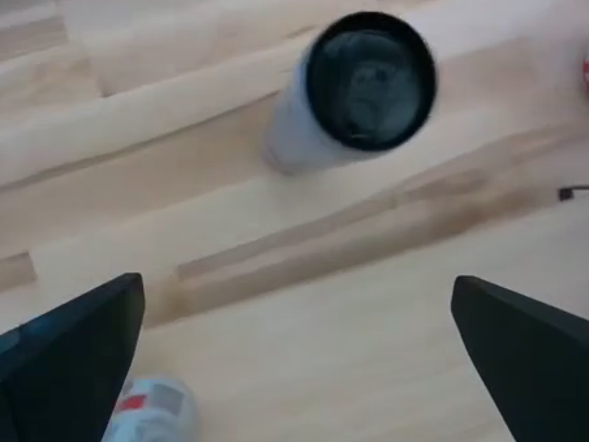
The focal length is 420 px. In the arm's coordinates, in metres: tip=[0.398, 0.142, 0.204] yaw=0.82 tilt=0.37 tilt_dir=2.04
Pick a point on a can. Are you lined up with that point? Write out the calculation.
Can: pixel (355, 103)
Where the gripper would land: (240, 242)
Offset right in the picture: about 0.035 m
Offset up in the picture: about 0.064 m
Picture right, in the arm's axes = (cos(yaw), sin(yaw)) = (cos(0.82), sin(0.82)) = (0.682, 0.731)
Picture up, in the arm's axes = (-sin(yaw), cos(yaw)) = (-0.731, 0.682)
Move = offset right * picture right + offset up * picture up = 0.035 * (0.682, 0.731) + 0.064 * (-0.731, 0.682) = (-0.023, 0.069) m
Target = tip + move = (0.398, 0.142) + (-0.023, 0.069) = (0.375, 0.211) m
Length of the move = sqrt((-0.023)^2 + 0.069^2) = 0.073 m
Lined up (within 0.02 m)? 0.073 >= 0.02, so no
